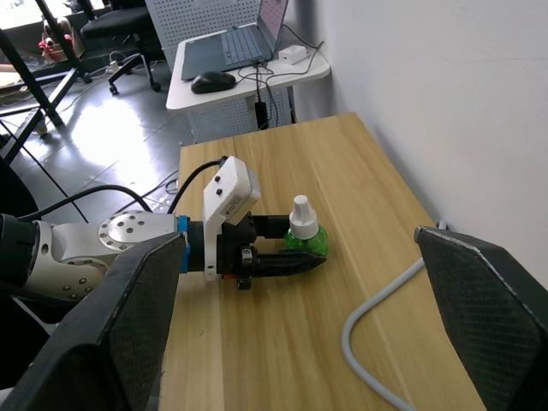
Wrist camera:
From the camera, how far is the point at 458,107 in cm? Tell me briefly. Approximately 29.8 cm.
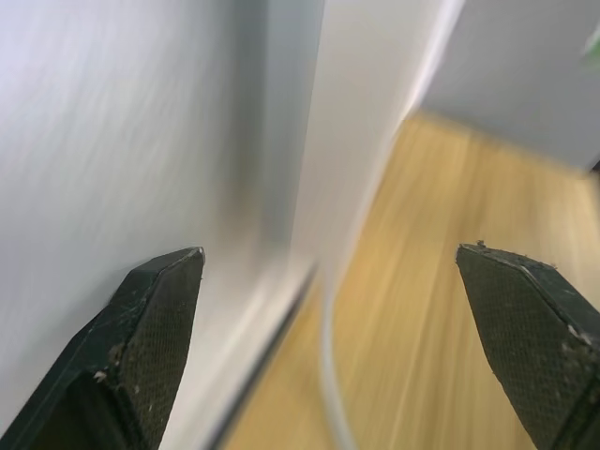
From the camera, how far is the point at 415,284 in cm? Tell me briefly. Approximately 33.1 cm.
